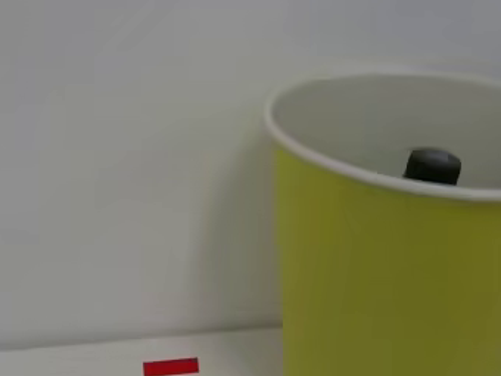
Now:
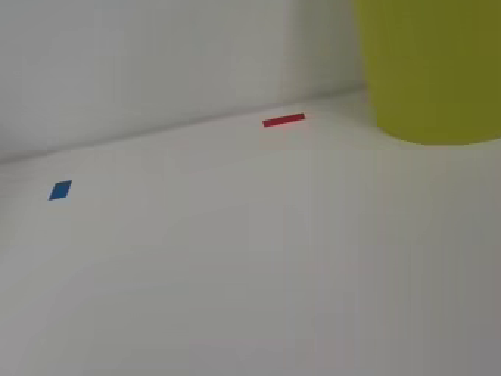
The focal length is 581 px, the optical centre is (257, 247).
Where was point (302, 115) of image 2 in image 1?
[195, 364]
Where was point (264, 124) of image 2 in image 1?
[145, 369]
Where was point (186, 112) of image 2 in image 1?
[40, 332]
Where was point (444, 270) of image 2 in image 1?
out of view
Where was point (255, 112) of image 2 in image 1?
[135, 341]
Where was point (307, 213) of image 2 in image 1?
out of view
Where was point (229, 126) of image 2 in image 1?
[95, 362]
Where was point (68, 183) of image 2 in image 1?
out of view
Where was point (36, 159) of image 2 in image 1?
out of view
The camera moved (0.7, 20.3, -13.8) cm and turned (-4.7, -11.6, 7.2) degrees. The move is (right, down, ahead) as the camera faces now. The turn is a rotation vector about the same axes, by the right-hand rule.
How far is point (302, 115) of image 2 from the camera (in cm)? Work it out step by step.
Same point in image 1: (195, 364)
Lens distortion: small
Corrected for the turn = (195, 364) rotated by (4.7, 11.6, -7.2) degrees = (325, 315)
Disparity in y = 315 - 115 = 200 px
Pixels from centre = 315 - 247 = 68 px
Depth = (focal length · move down - pixels from centre · move ahead) / disparity = (581 · 20.3 - 68 · (-13.8)) / 200 = (11794.3 - (-938.4)) / 200 = 12732.7 / 200 = 63.7 cm
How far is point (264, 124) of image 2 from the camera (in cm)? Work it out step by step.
Same point in image 1: (145, 369)
Lens distortion: small
Corrected for the turn = (145, 369) rotated by (4.7, 11.6, -7.2) degrees = (277, 324)
Disparity in y = 324 - 124 = 200 px
Pixels from centre = 324 - 247 = 77 px
Depth = (focal length · move down - pixels from centre · move ahead) / disparity = (581 · 20.3 - 77 · (-13.8)) / 200 = (11794.3 - (-1062.6)) / 200 = 12856.9 / 200 = 64.3 cm
